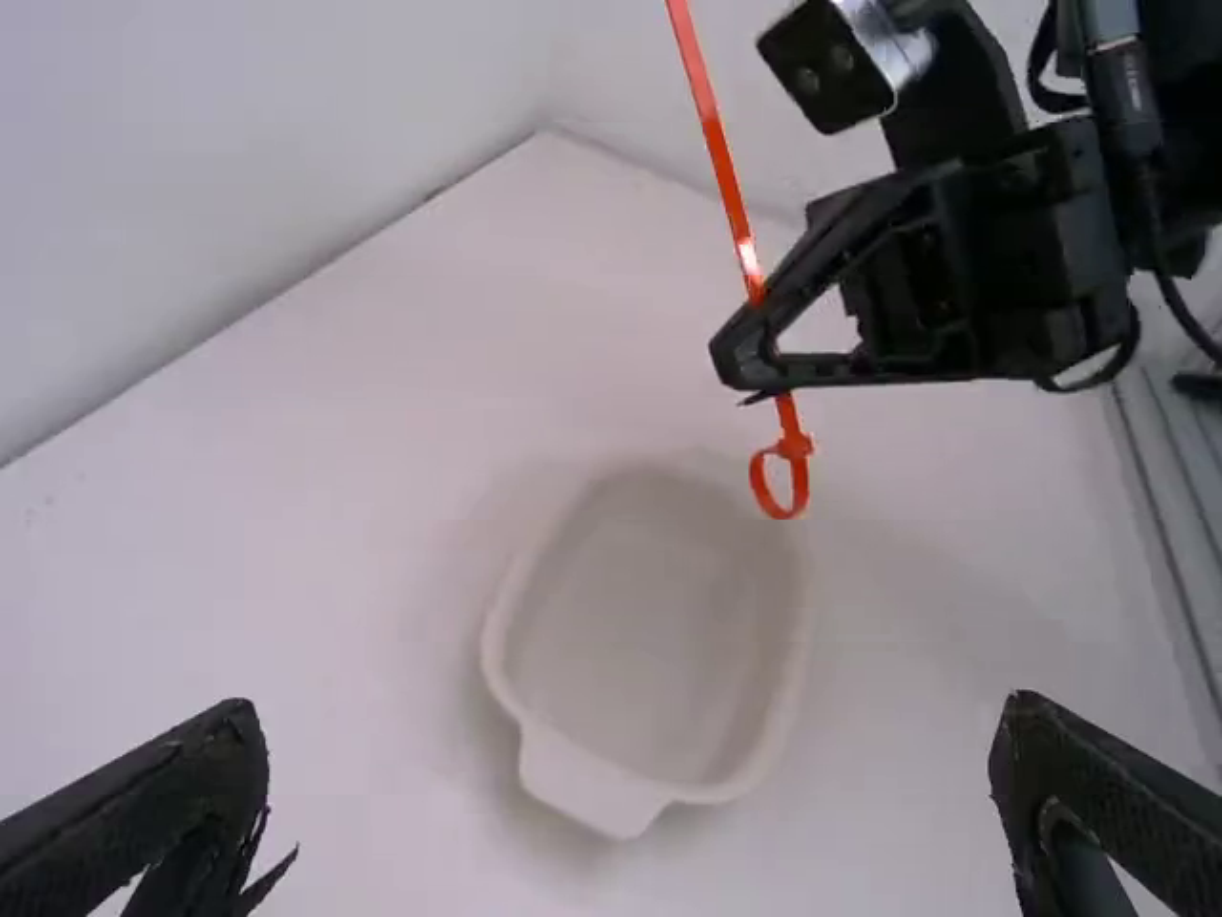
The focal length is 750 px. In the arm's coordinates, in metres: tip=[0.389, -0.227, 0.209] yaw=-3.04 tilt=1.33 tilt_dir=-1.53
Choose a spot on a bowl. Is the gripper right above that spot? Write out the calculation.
Bowl: pixel (573, 763)
Where the gripper would land: below the image
Gap right in the image ≈ 0.018 m
Gap up in the image ≈ 0.099 m
Image right, in the arm's axes = (cos(yaw), sin(yaw)) = (cos(-3.04), sin(-3.04)) = (-0.995, -0.101)
Image up, in the arm's axes = (-sin(yaw), cos(yaw)) = (0.101, -0.995)
Move = gap right × image right + gap up × image up = 0.018 × (-0.995, -0.101) + 0.099 × (0.101, -0.995) = (-0.008, -0.100) m
Goal = tip + move = (0.389, -0.227) + (-0.008, -0.100) = (0.381, -0.327) m
Length of the move = √((-0.008)² + (-0.100)²) = 0.100 m
Lined up (within 0.02 m)? 0.100 ≥ 0.02, so no
